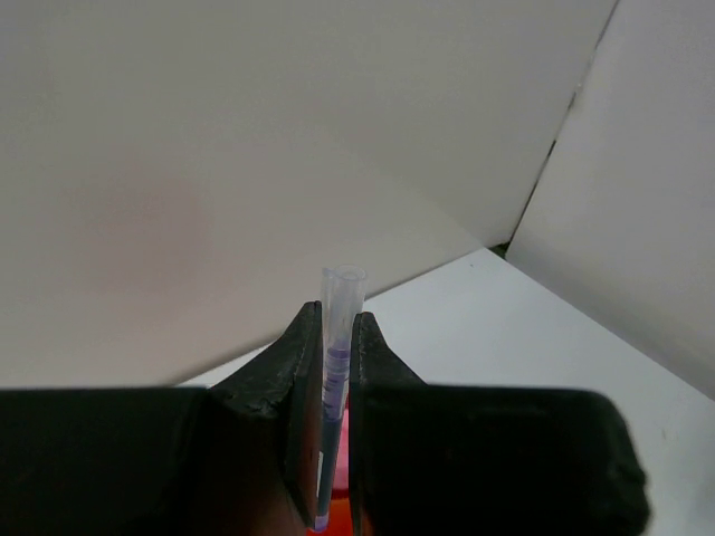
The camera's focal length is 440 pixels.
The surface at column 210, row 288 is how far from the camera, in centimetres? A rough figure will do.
It's about 42 centimetres away.
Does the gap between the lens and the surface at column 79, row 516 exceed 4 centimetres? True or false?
False.
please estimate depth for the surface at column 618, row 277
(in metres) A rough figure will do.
Its depth is about 0.70 metres.
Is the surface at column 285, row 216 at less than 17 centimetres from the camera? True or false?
False.
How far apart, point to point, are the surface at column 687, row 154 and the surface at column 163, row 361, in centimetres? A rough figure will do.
Roughly 69 centimetres.
